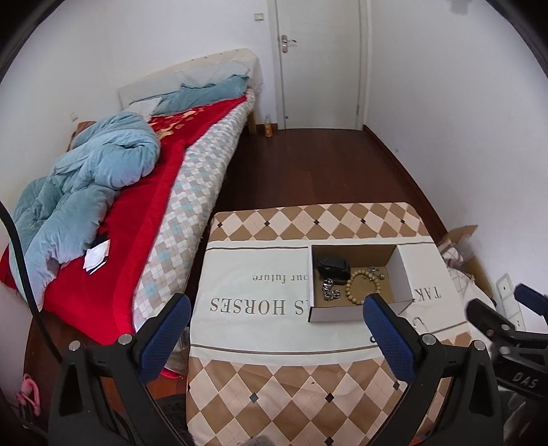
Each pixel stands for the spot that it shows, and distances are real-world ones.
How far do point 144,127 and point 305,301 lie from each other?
103.7 centimetres

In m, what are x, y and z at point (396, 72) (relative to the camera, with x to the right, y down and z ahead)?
(0.932, -1.229, 1.061)

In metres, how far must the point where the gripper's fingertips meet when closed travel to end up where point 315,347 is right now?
0.252

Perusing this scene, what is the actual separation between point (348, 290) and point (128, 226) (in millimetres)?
560

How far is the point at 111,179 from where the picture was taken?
1.771ft

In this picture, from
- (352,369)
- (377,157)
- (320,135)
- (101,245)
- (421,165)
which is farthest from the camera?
(320,135)

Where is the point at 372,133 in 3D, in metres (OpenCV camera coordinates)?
(0.986, -1.017, 1.821)

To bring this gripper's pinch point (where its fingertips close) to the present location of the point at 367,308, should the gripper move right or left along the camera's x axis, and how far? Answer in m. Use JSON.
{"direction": "right", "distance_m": 0.050}

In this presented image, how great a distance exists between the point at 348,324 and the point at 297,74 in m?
2.118

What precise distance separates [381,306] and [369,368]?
0.287m

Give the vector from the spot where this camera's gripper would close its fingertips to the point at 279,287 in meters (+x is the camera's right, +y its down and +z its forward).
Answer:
(0.008, 0.071, 0.268)

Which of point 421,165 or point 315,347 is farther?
point 421,165

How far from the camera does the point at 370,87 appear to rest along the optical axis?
5.193 feet

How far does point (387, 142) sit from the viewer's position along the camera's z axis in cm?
155.5

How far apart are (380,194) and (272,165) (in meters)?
0.821

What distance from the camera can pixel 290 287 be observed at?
0.397 m

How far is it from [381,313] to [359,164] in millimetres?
1662

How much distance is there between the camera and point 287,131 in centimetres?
202.2

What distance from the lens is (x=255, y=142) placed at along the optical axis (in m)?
1.876

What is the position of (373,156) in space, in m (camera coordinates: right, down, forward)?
(0.848, -0.659, 1.609)

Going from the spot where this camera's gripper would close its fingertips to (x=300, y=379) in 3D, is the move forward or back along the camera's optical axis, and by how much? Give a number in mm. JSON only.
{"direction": "forward", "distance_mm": 148}

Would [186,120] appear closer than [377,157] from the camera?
Yes

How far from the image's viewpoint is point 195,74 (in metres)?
1.483

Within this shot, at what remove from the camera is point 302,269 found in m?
0.422

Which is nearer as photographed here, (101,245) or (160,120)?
(101,245)

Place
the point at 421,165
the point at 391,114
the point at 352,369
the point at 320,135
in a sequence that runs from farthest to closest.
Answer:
the point at 320,135 → the point at 391,114 → the point at 421,165 → the point at 352,369

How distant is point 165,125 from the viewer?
3.951ft
